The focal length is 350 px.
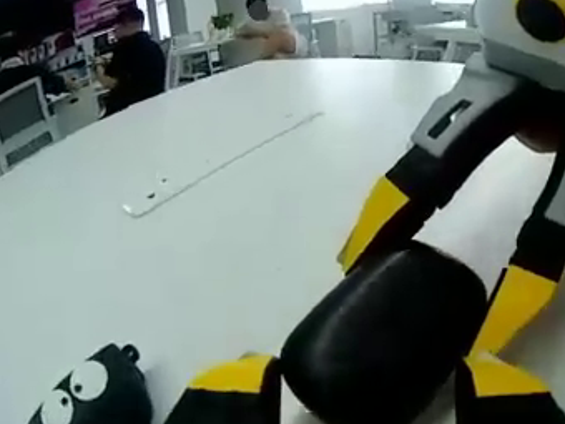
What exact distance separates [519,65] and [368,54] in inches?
193.23

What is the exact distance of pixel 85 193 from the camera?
404 millimetres

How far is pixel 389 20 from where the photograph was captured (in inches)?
156.80

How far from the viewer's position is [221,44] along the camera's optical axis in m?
3.412

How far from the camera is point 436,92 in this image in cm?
48.8

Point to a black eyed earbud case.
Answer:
(88, 403)

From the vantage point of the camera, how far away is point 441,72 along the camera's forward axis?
0.615m

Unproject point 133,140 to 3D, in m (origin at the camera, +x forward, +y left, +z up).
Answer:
(0.554, 0.259, 0.114)

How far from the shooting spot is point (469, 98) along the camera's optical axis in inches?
5.66

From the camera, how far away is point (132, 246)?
0.911 ft

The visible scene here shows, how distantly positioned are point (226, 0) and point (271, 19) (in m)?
3.499

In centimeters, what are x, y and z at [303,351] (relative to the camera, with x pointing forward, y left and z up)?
(10.9, -0.5, -4.5)

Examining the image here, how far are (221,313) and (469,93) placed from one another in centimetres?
17.9

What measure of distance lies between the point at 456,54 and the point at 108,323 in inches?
86.58

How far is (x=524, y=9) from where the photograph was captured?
9.2 centimetres

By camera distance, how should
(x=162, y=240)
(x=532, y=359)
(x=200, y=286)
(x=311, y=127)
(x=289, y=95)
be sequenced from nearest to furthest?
(x=532, y=359) → (x=200, y=286) → (x=162, y=240) → (x=311, y=127) → (x=289, y=95)

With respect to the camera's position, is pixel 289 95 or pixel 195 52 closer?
pixel 289 95

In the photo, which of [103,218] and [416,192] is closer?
[416,192]
